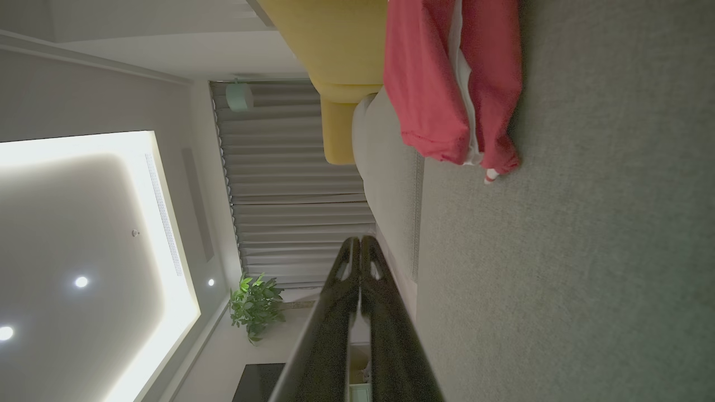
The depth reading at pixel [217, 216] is 3.83 m.
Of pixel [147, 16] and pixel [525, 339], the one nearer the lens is pixel [525, 339].
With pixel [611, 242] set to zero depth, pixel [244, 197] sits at 3.69 m.
